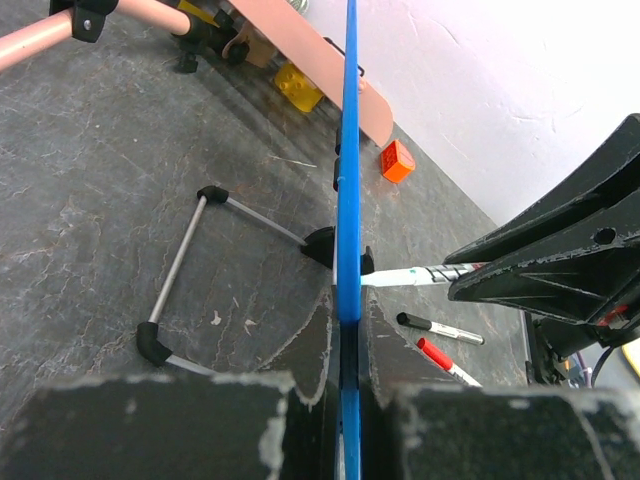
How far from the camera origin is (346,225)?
0.123 m

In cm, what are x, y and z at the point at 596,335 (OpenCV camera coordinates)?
(37.6, 13.0, 55.5)

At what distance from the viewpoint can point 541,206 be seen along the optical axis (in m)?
0.213

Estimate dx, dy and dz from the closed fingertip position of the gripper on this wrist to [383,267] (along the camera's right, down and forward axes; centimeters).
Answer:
(5.7, 1.1, 31.2)

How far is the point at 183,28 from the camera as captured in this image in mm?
387

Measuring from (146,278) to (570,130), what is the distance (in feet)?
2.479

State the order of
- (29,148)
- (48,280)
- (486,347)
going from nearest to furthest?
(48,280) < (29,148) < (486,347)

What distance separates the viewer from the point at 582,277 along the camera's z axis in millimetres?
214

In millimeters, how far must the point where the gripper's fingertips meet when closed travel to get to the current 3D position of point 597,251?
140

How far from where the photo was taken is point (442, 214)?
0.667 m

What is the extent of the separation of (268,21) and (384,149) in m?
0.302

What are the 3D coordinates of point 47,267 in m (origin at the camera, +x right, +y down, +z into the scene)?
(-0.145, 0.015, 0.243)

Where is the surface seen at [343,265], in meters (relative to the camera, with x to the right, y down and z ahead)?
(0.007, 0.007, 0.118)

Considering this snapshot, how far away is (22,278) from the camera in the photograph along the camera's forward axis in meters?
0.233

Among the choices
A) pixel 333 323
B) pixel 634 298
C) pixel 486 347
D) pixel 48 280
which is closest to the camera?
pixel 333 323

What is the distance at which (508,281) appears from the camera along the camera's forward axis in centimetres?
21.9

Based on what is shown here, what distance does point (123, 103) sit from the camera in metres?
0.356

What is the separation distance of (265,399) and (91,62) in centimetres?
40.4

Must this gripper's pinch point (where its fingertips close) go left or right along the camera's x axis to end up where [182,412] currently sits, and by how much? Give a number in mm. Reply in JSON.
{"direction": "left", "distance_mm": 22}

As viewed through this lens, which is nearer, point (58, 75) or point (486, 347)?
point (58, 75)

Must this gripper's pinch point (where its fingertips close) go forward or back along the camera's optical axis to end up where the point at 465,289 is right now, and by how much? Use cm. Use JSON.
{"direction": "forward", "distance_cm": 7.3}

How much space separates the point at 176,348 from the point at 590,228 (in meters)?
0.231

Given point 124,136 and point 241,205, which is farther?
point 241,205

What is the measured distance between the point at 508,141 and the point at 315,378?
817 millimetres

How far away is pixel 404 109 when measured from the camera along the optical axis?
31.77 inches

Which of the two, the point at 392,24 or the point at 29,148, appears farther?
the point at 392,24

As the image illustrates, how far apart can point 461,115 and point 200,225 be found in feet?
2.013
